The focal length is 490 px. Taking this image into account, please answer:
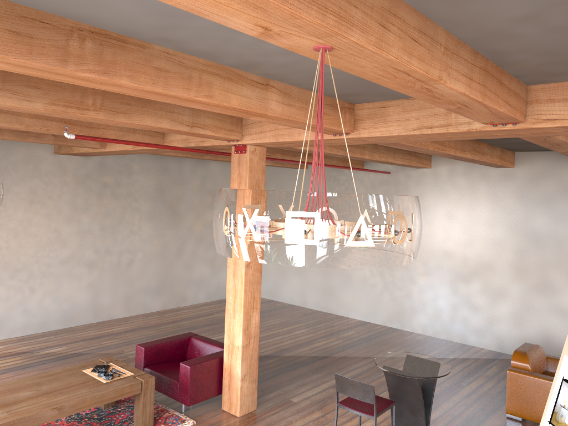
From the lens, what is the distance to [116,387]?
4897 millimetres

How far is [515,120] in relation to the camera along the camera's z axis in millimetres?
3467

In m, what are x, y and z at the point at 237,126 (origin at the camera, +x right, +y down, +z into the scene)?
(-0.52, -0.70, 5.41)

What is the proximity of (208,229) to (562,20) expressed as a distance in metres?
9.60

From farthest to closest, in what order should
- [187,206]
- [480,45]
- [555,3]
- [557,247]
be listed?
[187,206] → [557,247] → [480,45] → [555,3]

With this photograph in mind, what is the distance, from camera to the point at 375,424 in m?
4.10

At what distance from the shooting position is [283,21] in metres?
1.66

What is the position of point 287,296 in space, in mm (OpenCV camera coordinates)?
(84, 2469, 11424)

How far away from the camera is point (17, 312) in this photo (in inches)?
321

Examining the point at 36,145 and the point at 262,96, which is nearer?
the point at 262,96

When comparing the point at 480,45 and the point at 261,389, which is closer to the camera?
the point at 480,45

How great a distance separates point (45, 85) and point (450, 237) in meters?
7.26

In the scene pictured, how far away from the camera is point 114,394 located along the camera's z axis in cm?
485

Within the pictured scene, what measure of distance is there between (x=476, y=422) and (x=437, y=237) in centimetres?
394

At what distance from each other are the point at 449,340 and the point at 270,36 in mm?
8375

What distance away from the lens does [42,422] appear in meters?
4.33

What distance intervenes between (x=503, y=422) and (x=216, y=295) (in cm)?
711

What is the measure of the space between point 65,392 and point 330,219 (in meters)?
4.32

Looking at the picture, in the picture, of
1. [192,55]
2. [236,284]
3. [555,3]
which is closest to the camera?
[555,3]

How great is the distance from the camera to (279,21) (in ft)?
5.44

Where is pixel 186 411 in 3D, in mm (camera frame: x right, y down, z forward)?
(-1123, 2542, 5637)

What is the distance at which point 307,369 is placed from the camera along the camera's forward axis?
714cm

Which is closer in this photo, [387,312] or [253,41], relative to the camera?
[253,41]
